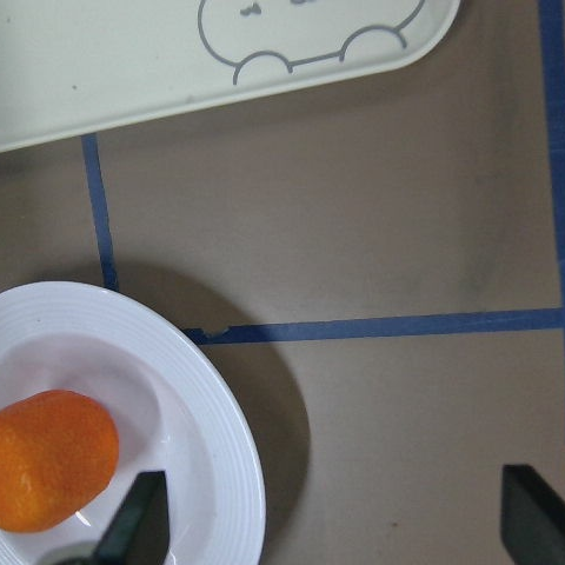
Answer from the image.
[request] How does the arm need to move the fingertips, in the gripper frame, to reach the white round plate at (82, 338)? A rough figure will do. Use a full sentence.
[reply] Seen from the gripper's frame, the fingertips reach the white round plate at (82, 338) by moving 128 mm to the left, 11 mm up and 146 mm forward.
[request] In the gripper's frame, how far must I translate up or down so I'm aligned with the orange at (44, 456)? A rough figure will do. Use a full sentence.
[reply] For the arm to point straight at the orange at (44, 456), its up/down shift in the gripper's frame is 42 mm down.
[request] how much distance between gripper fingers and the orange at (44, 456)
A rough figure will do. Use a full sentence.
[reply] The straight-line distance between the gripper tips and the orange at (44, 456) is 181 mm.
